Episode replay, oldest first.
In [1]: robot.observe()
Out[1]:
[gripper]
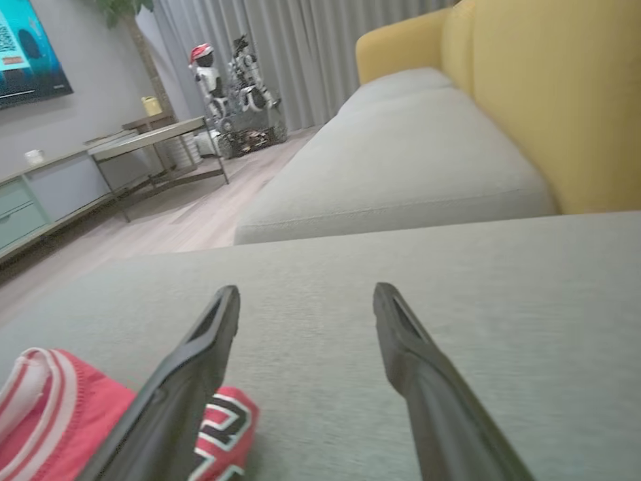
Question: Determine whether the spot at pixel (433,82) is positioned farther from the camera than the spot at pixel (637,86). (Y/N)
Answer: Y

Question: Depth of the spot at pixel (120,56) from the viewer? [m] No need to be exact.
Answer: around 2.9 meters

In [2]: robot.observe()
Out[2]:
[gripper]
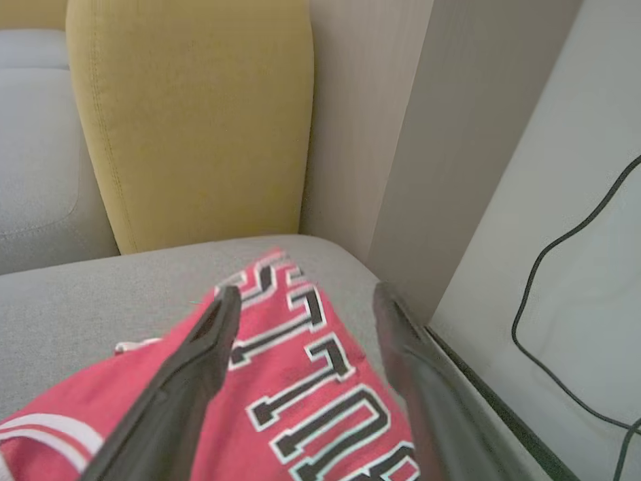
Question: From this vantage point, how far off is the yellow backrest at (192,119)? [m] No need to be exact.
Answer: around 0.4 meters

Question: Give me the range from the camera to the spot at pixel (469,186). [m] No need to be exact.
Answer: around 0.5 meters

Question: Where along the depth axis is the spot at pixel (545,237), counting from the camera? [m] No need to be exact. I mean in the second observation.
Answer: around 0.5 meters

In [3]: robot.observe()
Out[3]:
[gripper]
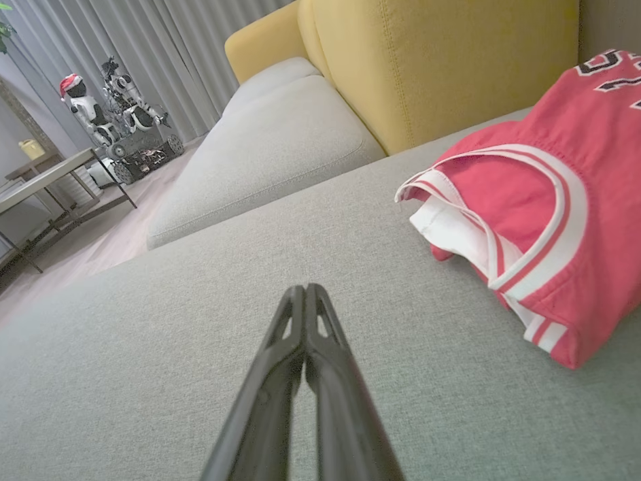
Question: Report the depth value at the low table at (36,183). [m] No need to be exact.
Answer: around 1.8 meters

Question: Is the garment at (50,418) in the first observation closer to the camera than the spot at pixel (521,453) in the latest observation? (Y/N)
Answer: N

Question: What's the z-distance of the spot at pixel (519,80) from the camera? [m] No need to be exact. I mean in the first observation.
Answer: around 0.7 meters

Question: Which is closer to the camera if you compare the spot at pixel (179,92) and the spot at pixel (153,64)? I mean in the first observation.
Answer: the spot at pixel (153,64)

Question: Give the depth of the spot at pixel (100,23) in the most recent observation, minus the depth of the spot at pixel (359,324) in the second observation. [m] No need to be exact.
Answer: 2.8 meters

